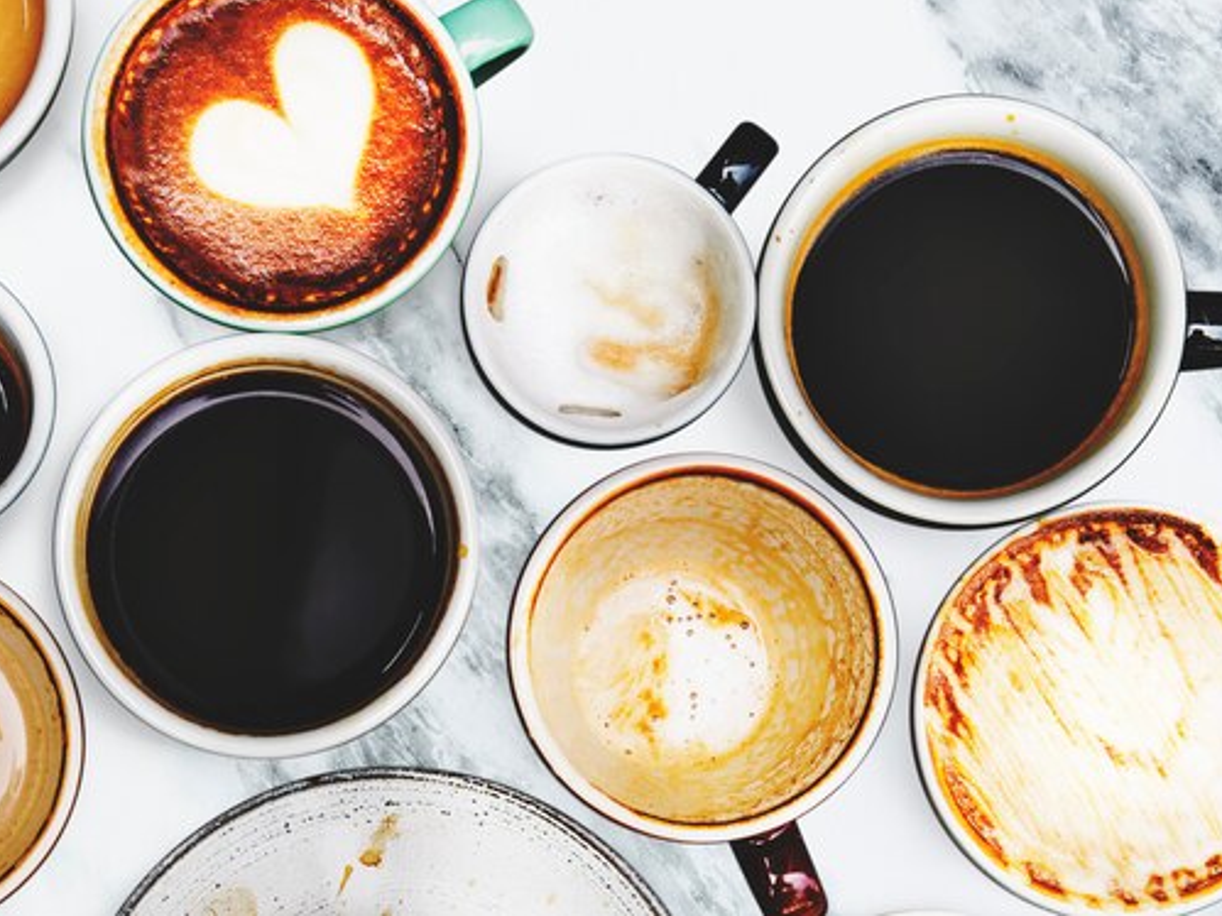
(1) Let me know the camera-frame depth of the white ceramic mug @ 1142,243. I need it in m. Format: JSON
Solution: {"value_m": 0.482}
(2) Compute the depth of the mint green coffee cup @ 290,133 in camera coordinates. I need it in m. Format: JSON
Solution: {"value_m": 0.491}
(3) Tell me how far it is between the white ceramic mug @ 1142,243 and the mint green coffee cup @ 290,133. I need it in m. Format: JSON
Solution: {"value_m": 0.193}
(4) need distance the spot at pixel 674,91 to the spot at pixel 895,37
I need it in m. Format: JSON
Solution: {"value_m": 0.055}
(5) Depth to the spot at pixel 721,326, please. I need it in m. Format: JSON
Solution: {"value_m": 0.496}
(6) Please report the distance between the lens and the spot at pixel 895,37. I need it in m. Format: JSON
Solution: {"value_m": 0.516}
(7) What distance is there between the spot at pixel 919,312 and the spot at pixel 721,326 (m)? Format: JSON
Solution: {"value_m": 0.047}
